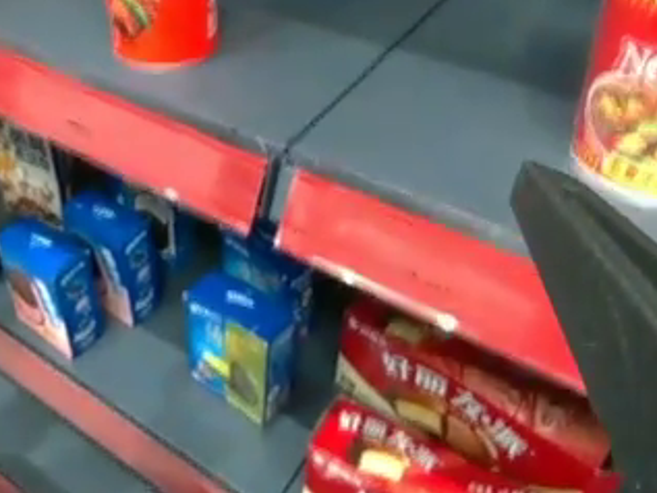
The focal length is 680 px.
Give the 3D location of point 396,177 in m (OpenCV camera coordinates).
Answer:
(0.030, -0.032, 0.322)

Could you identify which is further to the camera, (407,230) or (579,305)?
(407,230)

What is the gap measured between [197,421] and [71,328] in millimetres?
164

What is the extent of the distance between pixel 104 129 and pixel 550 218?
31.0 cm

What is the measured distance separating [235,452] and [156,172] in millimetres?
376

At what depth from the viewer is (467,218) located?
0.999ft

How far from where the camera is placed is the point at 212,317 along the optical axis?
2.040 ft

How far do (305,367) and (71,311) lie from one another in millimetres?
248

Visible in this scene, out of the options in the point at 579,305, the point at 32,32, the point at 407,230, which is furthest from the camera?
the point at 32,32

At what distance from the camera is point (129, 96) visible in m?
0.37

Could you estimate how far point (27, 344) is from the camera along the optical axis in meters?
0.72

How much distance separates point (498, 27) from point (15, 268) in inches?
19.85

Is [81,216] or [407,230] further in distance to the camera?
[81,216]

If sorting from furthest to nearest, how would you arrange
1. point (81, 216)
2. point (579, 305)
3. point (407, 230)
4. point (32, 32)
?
point (81, 216)
point (32, 32)
point (407, 230)
point (579, 305)

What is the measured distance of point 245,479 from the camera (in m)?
0.64

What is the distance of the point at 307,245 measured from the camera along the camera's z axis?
1.095ft

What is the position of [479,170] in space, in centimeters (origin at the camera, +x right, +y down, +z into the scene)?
(6.7, -3.5, 32.7)

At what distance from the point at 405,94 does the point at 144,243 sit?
1.351ft

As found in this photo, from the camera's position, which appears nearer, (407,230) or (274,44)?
(407,230)

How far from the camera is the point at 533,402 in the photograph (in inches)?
22.27

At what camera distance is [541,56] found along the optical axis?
40.7cm

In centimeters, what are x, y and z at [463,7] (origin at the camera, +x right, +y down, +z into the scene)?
(8.5, -15.6, 45.1)

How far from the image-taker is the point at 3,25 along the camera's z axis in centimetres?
40.6
